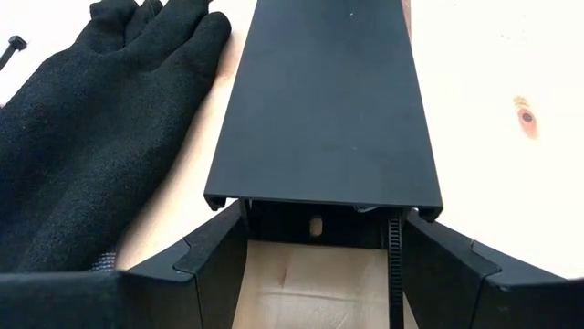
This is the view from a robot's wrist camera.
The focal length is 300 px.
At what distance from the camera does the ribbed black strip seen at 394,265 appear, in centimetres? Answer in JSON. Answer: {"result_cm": 10.1}
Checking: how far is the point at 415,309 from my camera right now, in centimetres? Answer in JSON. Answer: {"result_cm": 8.4}
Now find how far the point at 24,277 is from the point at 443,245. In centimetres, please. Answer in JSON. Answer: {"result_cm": 7.9}
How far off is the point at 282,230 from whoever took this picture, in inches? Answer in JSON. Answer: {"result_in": 4.6}
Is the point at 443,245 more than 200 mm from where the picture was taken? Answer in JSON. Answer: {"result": false}
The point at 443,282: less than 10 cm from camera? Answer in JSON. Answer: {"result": true}
